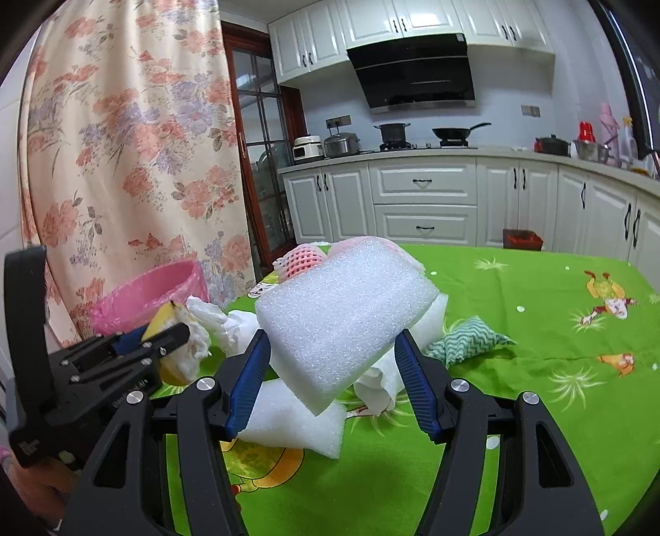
Which is at less depth: the white foam block at x=333, y=319 or the cloth at x=473, y=337?
A. the cloth B. the white foam block
B. the white foam block
Find the true width of the white foam block at x=333, y=319.
A. 2.8 cm B. 5.6 cm C. 4.0 cm
B. 5.6 cm
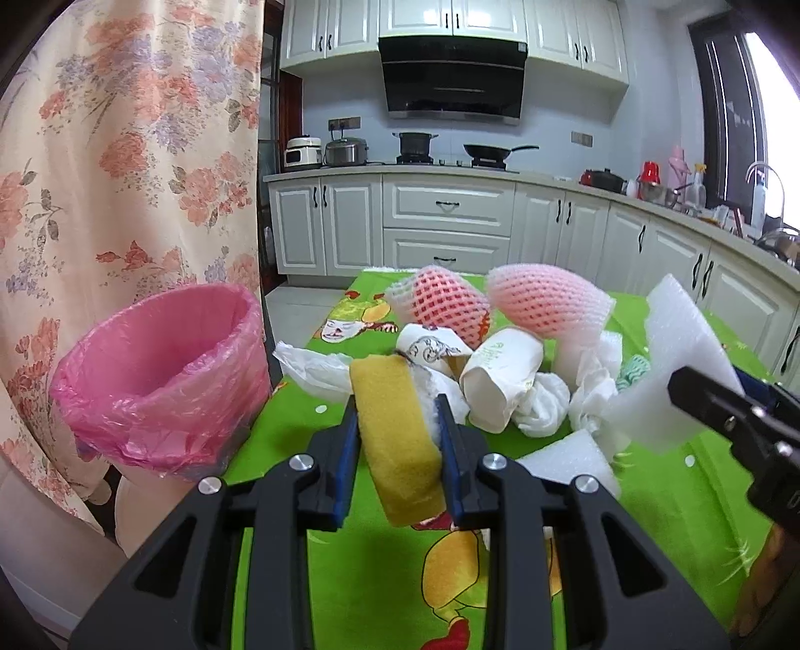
Which is at less depth: the yellow sponge at x=404, y=461 or the paper cup at x=501, y=366?
A. the yellow sponge B. the paper cup
A. the yellow sponge
Find the true width of the yellow sponge at x=404, y=461. (Unit: centimetres)
2.2 cm.
